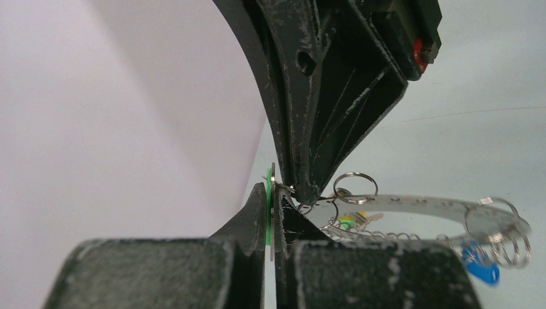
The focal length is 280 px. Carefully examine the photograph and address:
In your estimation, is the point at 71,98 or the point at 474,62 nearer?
the point at 474,62

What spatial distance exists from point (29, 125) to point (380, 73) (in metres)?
0.641

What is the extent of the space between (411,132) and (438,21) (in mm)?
353

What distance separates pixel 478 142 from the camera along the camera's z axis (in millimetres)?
359

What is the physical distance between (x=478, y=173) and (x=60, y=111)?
715 mm

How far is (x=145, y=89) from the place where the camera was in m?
0.625

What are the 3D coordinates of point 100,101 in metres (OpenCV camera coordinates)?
(-0.365, -0.112, 0.576)

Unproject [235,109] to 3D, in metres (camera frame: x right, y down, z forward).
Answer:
(-0.106, -0.125, 0.757)

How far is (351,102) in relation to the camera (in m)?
0.133

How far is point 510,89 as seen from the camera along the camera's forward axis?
0.350 metres

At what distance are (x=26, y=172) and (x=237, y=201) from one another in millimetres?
453

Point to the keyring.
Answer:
(418, 207)

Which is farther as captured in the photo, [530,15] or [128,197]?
[128,197]

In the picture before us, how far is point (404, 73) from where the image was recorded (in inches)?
5.12

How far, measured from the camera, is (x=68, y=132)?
1.795ft

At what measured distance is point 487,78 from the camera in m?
0.375

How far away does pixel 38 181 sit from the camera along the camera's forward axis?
0.522 metres

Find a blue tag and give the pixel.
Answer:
(480, 270)
